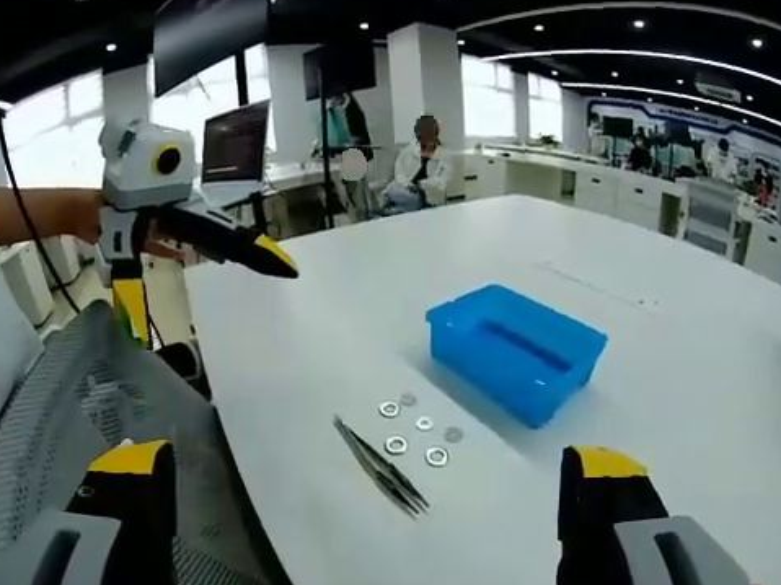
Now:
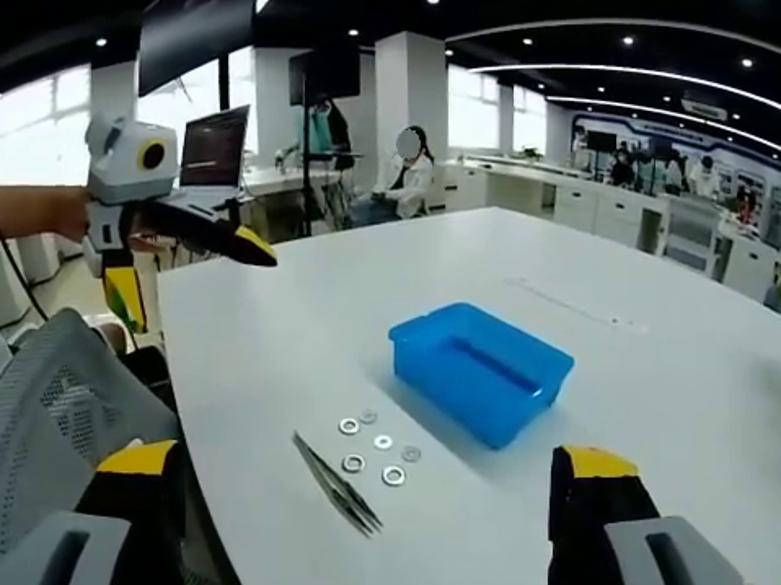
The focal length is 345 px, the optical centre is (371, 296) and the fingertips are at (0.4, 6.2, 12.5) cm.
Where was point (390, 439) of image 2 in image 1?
[431, 420]
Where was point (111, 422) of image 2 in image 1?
[140, 418]
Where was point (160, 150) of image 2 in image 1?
[176, 154]
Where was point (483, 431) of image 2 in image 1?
[521, 410]
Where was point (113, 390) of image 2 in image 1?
[143, 385]
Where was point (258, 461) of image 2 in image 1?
[299, 448]
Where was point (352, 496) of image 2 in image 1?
[397, 478]
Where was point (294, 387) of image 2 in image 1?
[332, 372]
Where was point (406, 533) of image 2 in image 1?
[451, 513]
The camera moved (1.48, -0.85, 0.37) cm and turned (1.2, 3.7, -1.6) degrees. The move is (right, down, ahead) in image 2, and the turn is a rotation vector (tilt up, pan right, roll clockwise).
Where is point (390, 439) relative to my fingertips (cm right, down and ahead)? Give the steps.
Same point in image 1: (431, 420)
Lens distortion: too large to triangulate
Depth ≈ 29.2 cm
Right of the camera ≈ 1.7 cm
Down from the camera ≈ 12.9 cm
Offset = (right, down, depth) - fingertips = (1.7, 12.9, 29.2) - (0.4, 6.2, 12.5) = (1.3, 6.7, 16.7) cm
Would the fingertips close on that exact spot? no
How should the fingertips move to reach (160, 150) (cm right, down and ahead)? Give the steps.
Same point in image 1: (176, 154)
Lens distortion: too large to triangulate
Depth ≈ 22.4 cm
Right of the camera ≈ -17.1 cm
Down from the camera ≈ -11.8 cm
Offset = (right, down, depth) - fingertips = (-17.1, -11.8, 22.4) - (0.4, 6.2, 12.5) = (-17.5, -18.0, 9.9) cm
Would the fingertips close on that exact spot? no
